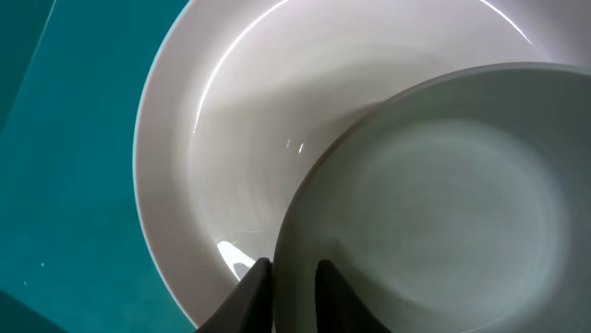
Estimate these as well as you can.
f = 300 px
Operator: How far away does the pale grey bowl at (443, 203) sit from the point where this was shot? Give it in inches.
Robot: Close to 4.5 in.
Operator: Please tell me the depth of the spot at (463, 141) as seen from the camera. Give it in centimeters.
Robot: Around 11.1 cm.
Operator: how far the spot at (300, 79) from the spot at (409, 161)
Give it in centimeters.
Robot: About 5.7 cm.
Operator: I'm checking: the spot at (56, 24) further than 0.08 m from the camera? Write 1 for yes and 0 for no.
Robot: 1
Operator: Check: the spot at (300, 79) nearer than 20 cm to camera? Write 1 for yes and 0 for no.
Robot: 1
